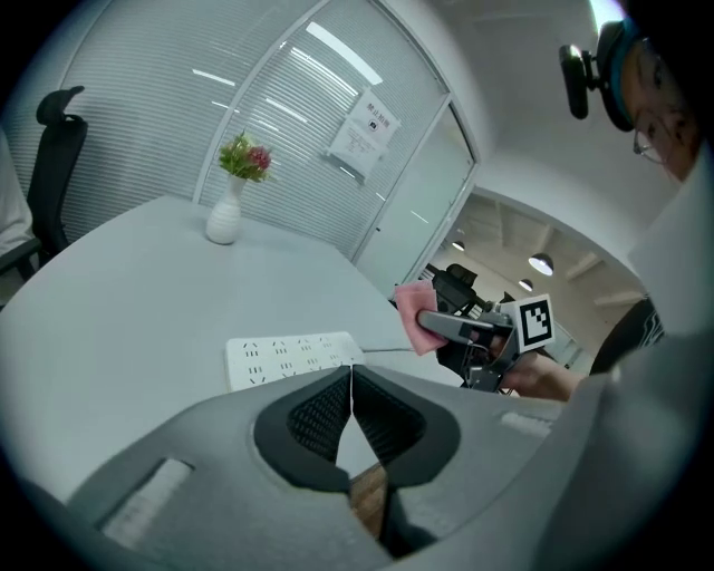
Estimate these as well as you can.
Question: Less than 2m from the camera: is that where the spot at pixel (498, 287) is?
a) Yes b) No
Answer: b

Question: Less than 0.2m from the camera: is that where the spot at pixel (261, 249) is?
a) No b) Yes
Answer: a

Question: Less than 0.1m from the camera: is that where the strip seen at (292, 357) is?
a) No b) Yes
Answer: a

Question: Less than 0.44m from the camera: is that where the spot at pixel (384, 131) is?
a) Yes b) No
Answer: b

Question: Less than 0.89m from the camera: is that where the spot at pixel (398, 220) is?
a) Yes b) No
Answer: b

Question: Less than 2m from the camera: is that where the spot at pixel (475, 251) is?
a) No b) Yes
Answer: a

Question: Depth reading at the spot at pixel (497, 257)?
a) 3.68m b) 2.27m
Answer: a

